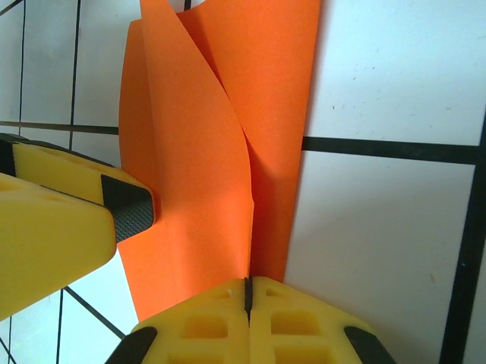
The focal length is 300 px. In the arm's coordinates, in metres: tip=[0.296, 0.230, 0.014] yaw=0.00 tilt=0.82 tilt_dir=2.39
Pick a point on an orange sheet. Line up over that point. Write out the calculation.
Orange sheet: at (216, 79)
Going straight down, the gripper lands at: (257, 292)
Error right in the image ≈ -0.008 m
Error up in the image ≈ 0.070 m
Image right, in the arm's axes = (cos(yaw), sin(yaw)) = (cos(0.00), sin(0.00)) = (1.000, 0.000)
Image up, in the arm's axes = (-sin(yaw), cos(yaw)) = (0.000, 1.000)
Move = error right × image right + error up × image up = -0.008 × (1.000, 0.000) + 0.070 × (0.000, 1.000) = (-0.008, 0.070) m
Goal = tip + move = (0.296, 0.230) + (-0.008, 0.070) = (0.288, 0.300) m
Distance to move = √((-0.008)² + 0.070²) = 0.070 m
Lined up already (within 0.02 m)? 0.070 ≥ 0.02, so no
